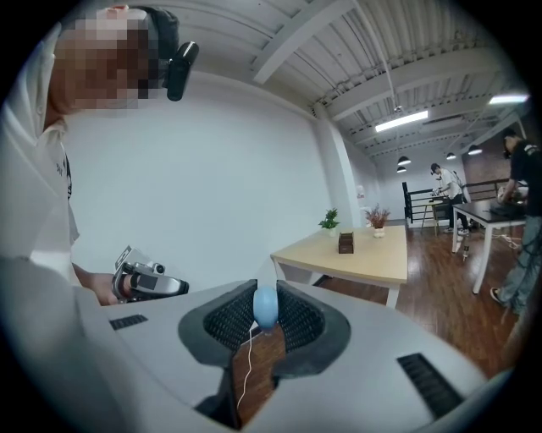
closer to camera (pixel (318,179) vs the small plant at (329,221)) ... The small plant at (329,221)
